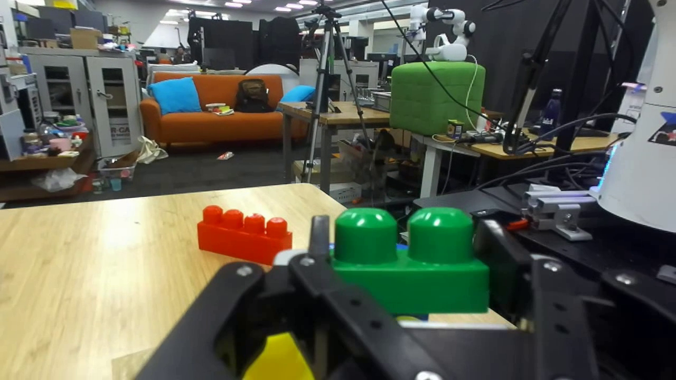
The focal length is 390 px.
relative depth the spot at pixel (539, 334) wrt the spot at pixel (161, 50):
-541cm
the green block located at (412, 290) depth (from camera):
15cm
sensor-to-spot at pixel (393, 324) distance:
9cm
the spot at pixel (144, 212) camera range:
65cm
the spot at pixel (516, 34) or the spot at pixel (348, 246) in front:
the spot at pixel (348, 246)
